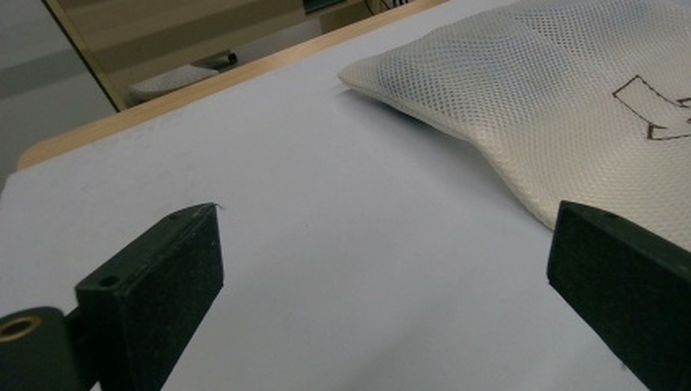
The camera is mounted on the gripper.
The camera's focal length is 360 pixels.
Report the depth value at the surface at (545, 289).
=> 187 millimetres
